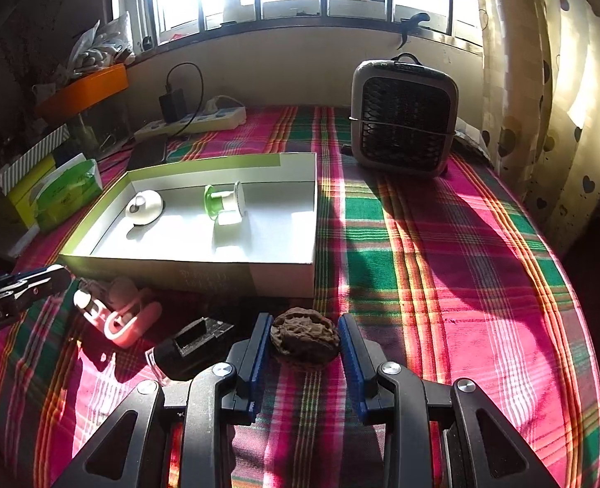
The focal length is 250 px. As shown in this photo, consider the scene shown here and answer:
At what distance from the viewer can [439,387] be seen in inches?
2.64

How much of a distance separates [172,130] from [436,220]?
0.49 meters

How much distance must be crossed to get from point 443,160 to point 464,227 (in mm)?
81

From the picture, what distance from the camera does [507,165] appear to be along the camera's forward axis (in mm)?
297

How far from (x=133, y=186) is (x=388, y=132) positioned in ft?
1.04

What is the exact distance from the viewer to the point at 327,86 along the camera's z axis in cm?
47.9

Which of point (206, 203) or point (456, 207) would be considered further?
point (456, 207)

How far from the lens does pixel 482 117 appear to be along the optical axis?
36.5 cm

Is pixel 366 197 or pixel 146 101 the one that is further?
pixel 146 101

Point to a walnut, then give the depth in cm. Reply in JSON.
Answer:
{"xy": [305, 338], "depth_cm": 9.9}

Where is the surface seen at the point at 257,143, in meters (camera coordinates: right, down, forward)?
(-0.064, -0.153, 0.361)

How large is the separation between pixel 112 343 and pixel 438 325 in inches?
9.27

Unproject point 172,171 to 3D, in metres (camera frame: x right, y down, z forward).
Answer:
(-0.148, -0.086, 0.262)

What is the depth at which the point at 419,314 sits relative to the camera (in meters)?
0.15

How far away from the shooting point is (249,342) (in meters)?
0.09

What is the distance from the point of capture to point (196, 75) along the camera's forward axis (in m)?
0.47

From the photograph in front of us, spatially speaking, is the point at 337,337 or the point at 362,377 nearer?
the point at 362,377

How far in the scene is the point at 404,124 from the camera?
231 mm
